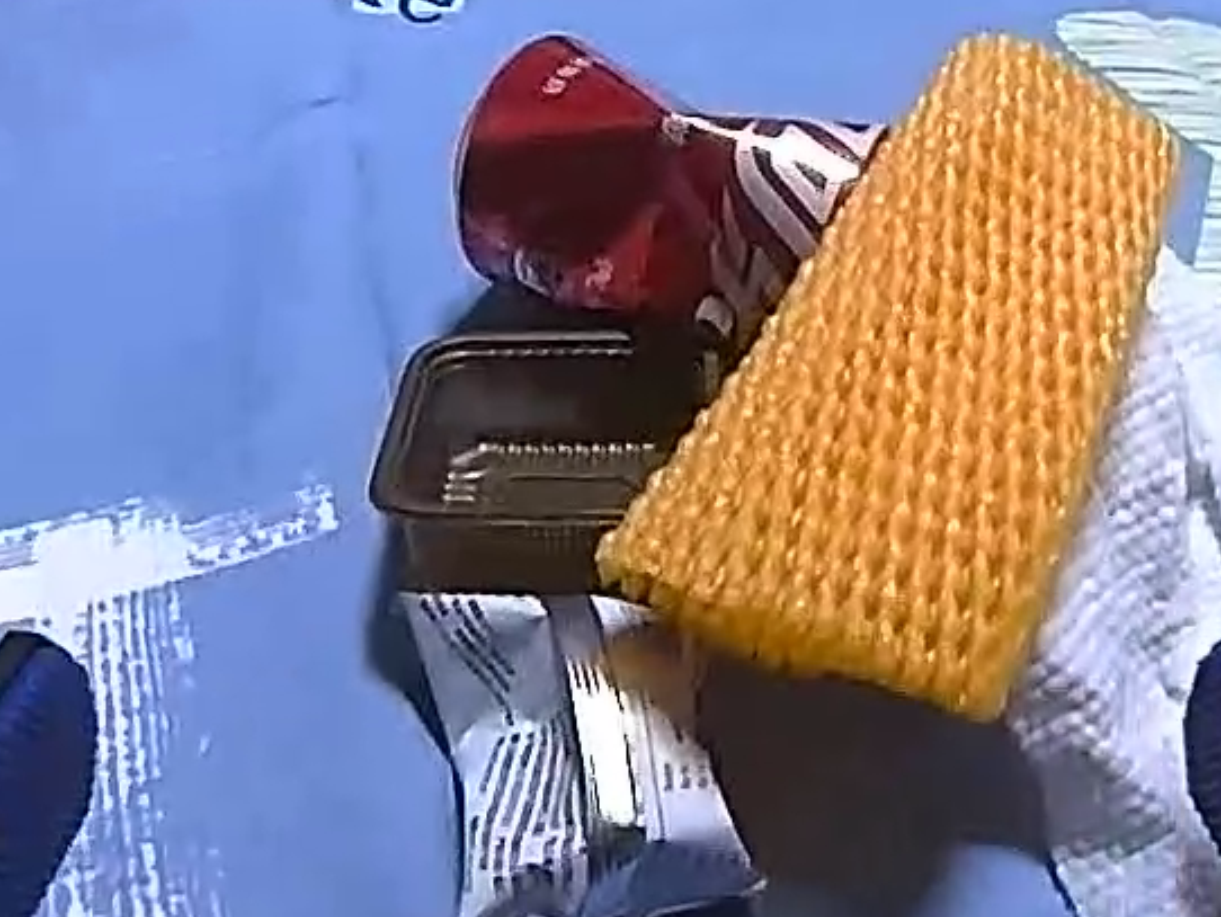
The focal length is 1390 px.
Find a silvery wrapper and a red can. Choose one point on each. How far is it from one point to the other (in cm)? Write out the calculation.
Silvery wrapper: at (568, 816), depth: about 21.9 cm
Red can: at (609, 190), depth: about 30.4 cm
Offset in the image plane: about 10.9 cm
Depth offset = 30.4 - 21.9 = 8.5 cm
Total distance = sqrt(offset in the image plane^2 + depth offset^2) = sqrt(10.9^2 + 8.5^2) = 13.8 cm
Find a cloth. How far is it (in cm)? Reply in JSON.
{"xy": [100, 230], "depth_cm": 38.4}
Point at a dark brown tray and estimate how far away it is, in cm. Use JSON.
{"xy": [505, 460], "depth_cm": 31.2}
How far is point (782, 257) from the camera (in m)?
0.285
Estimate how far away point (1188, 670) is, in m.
0.253
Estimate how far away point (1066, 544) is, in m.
0.221
